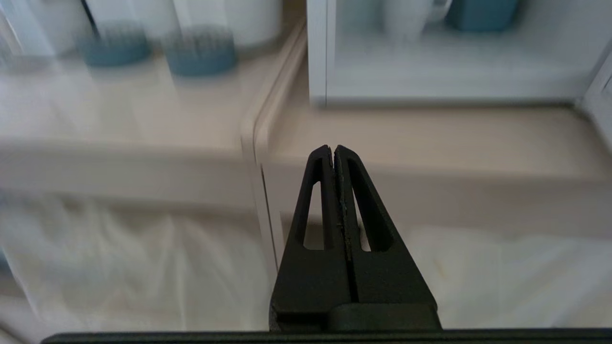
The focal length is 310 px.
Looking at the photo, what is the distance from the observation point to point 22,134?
0.388 metres

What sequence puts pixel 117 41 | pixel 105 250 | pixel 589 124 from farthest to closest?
1. pixel 105 250
2. pixel 117 41
3. pixel 589 124

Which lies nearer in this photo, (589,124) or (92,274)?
(589,124)

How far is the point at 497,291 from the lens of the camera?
0.585 meters

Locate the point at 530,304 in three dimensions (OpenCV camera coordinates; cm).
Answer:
(42.2, 25.2, 58.4)

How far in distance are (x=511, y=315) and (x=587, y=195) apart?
38.6 cm

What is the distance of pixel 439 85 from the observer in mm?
392

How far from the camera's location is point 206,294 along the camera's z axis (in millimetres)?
685

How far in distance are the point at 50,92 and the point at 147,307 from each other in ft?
1.617

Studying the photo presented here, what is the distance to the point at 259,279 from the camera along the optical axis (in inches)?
26.68

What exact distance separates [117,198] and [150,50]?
0.333 m

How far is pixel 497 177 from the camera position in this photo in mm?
324

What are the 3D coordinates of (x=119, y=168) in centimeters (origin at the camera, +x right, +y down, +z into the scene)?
(-24.0, -0.5, 39.1)

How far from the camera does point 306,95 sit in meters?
0.440

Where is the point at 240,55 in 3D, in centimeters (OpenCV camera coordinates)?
(-12.8, -22.2, 58.7)

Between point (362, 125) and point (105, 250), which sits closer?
point (362, 125)

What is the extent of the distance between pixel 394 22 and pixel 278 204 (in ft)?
1.068

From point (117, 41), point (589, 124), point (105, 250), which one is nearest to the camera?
point (589, 124)

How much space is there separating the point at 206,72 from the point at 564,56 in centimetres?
51.4

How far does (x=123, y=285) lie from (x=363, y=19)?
78.7 centimetres

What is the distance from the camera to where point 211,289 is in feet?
2.251

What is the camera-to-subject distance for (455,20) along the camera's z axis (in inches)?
18.65

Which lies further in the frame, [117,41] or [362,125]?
[117,41]
